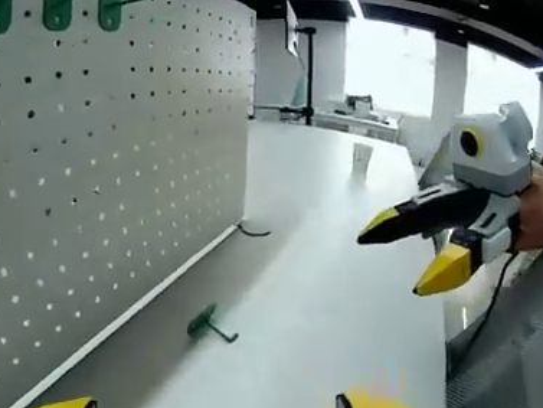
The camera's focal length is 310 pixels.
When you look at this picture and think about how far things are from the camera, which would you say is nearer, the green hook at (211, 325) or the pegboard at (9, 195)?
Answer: The pegboard, I think.
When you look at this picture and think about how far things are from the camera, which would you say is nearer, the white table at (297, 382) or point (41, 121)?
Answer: Point (41, 121), I think.
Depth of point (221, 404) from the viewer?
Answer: About 21.4 centimeters from the camera.
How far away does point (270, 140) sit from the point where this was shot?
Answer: 132.1 centimeters, roughly.
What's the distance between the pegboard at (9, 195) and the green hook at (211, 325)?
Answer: roughly 23.3 centimeters
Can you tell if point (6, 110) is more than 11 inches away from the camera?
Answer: no
